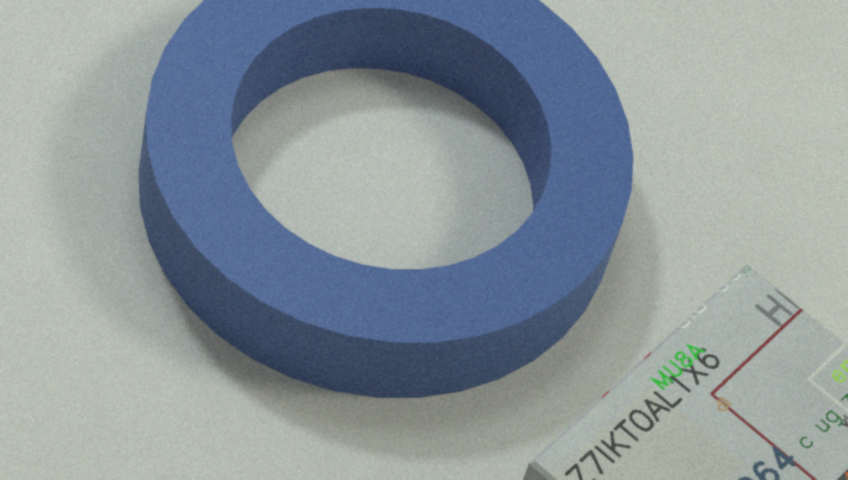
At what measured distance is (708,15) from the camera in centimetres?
75.9

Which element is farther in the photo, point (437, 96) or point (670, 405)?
point (437, 96)

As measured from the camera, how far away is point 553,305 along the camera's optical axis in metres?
0.671

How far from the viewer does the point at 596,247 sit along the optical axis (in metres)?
0.682

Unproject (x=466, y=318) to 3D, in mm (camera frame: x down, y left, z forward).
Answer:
(18, -10, 665)

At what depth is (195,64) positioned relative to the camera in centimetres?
69.4

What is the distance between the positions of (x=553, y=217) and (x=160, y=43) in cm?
11.2

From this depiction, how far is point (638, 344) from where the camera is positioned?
2.288ft

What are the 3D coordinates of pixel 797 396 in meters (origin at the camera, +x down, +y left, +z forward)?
(0.029, -0.070, 0.555)

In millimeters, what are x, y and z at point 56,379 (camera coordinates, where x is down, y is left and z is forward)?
(32, 83, 668)

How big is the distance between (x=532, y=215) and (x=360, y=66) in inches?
2.85

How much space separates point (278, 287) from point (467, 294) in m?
0.043

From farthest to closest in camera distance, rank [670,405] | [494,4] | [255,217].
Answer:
1. [494,4]
2. [255,217]
3. [670,405]

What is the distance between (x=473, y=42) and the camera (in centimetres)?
71.4

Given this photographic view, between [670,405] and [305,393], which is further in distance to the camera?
[305,393]

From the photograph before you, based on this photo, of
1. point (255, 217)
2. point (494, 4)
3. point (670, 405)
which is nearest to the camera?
point (670, 405)

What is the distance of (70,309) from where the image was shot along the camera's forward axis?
67.9 cm

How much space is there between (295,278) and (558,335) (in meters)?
0.068

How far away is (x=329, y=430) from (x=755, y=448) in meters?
0.149

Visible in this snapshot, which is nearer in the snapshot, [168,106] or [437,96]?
[168,106]

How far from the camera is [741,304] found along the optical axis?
1.854ft

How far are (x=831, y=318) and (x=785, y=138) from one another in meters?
0.054

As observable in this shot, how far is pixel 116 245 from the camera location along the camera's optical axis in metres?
0.691
